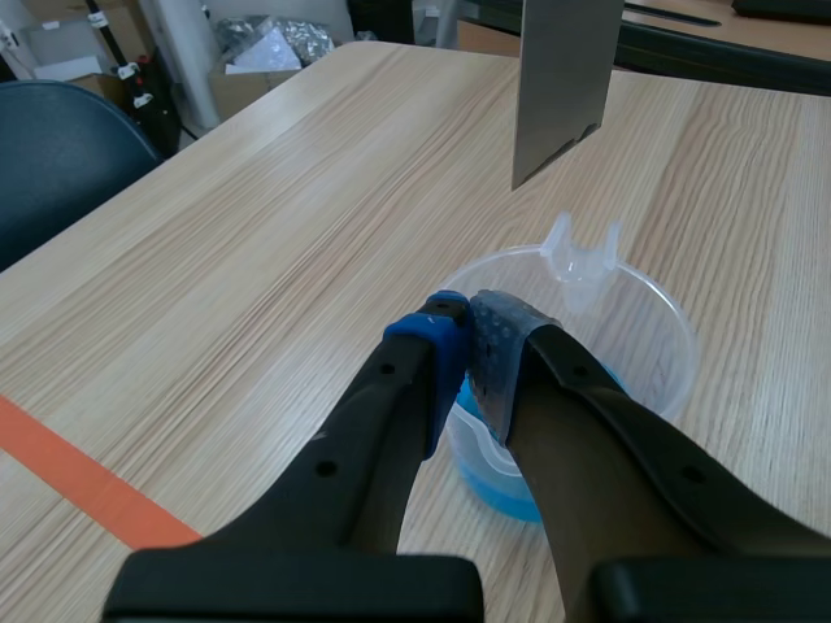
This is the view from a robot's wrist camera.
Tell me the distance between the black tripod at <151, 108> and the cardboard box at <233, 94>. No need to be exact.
Approx. 38 cm
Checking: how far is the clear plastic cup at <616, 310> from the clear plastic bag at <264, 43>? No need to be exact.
Approx. 236 cm
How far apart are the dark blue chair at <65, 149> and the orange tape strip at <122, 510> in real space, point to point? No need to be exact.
Approx. 37 cm
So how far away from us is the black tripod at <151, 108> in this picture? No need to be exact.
Approx. 187 cm
